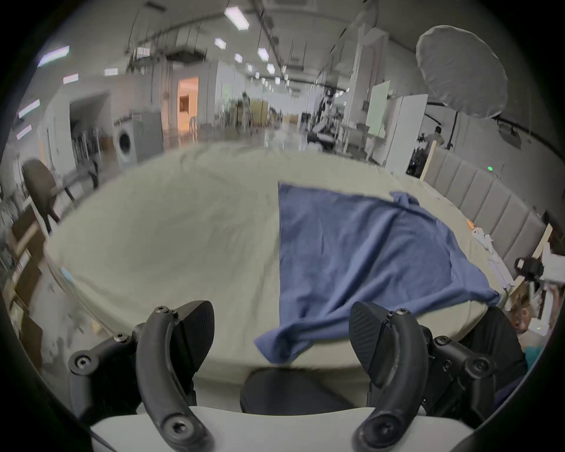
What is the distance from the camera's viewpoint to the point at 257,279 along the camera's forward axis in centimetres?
24.8

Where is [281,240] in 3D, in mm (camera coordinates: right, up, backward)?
(-3, -26, -319)

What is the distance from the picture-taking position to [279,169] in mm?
650

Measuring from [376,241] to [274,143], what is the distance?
4058mm

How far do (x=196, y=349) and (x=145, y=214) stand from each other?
41.3cm

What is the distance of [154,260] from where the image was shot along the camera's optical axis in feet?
0.793

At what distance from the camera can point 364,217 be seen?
1.346ft

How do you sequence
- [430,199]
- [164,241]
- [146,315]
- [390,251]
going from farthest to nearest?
[430,199], [390,251], [164,241], [146,315]

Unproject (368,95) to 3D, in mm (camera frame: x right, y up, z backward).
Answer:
(2947, 4528, -4085)

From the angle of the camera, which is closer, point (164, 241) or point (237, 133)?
point (164, 241)

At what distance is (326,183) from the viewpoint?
1.934 feet

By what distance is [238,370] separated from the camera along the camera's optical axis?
142 mm

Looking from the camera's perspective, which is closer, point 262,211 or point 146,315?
point 146,315

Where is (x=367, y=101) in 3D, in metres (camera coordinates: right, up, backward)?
(2.897, 4.306, -4.227)

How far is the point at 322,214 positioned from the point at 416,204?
20.25 inches

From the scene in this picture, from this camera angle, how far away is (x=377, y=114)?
3061mm

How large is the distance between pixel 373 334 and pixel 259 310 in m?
0.170

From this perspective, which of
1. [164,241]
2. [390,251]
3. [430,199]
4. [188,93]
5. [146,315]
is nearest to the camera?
[146,315]

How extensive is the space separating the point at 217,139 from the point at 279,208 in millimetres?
4579

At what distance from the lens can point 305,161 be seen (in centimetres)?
80.0

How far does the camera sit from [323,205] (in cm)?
43.9

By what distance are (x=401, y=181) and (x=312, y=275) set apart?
1.022m

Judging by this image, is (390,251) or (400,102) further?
(400,102)
